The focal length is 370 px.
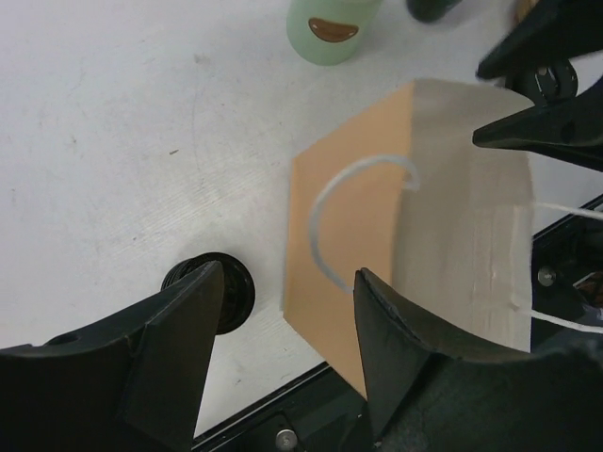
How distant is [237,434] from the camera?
19.41 inches

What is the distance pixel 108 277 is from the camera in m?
0.474

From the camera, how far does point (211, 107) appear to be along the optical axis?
1.609 feet

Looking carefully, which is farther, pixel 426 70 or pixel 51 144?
pixel 426 70

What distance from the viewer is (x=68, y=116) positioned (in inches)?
18.39

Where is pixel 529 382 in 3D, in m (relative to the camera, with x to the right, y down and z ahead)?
(0.025, 0.017, 0.040)

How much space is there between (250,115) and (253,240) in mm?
168

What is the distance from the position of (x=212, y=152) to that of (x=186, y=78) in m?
0.103

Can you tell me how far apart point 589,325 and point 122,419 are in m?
0.701

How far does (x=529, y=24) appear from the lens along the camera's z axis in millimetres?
165

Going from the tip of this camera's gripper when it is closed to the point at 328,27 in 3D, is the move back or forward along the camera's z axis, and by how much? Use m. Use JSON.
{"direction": "forward", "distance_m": 0.267}

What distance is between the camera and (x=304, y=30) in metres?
0.446

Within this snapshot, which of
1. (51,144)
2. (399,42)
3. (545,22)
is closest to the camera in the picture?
(545,22)

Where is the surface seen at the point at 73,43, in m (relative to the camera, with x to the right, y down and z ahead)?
(-0.288, -0.238, 0.468)

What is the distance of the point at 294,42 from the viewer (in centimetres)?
49.1

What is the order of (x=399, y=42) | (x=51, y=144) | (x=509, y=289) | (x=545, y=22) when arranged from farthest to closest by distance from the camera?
(x=399, y=42) → (x=51, y=144) → (x=509, y=289) → (x=545, y=22)

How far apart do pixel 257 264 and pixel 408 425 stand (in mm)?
432

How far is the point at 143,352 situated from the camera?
0.077 meters

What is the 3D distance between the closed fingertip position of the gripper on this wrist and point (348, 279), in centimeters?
16.9

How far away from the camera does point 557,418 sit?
0.119 ft

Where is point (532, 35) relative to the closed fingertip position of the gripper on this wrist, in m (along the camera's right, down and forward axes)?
(0.110, -0.105, 0.015)

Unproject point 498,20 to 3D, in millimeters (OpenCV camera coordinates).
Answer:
(296, -312, 543)

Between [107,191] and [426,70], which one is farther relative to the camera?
[426,70]

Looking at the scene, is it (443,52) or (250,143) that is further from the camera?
(443,52)

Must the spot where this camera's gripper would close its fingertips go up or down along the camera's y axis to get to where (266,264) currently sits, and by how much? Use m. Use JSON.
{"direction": "down", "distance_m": 0.028}

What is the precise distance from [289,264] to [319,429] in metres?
0.238

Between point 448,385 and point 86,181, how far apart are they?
0.517m
